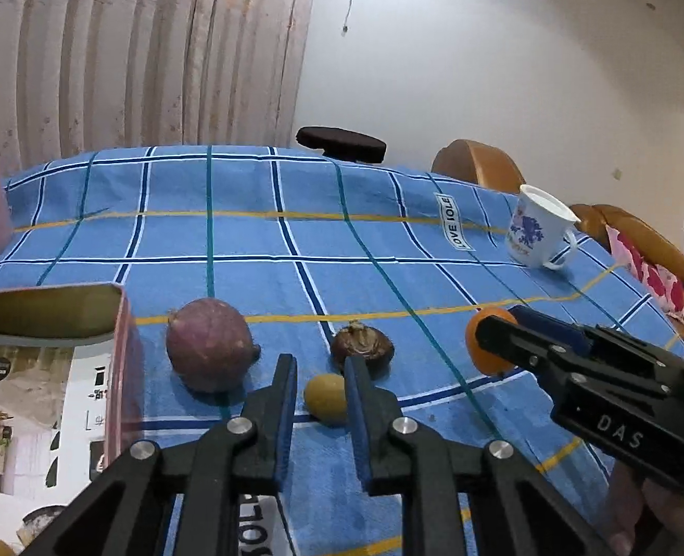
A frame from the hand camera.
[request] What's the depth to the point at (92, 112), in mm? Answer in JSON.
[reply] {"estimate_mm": 768}
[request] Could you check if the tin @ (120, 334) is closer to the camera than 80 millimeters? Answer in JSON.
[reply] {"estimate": false}
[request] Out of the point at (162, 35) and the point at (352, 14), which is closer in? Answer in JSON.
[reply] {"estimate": "point at (162, 35)"}
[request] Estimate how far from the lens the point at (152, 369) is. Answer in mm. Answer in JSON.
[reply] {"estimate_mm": 161}
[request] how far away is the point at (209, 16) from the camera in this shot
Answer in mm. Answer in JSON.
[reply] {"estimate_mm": 1000}
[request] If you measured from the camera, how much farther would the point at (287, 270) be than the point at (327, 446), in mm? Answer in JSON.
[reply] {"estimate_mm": 124}
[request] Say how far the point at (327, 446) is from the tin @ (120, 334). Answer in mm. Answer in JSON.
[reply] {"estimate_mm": 119}
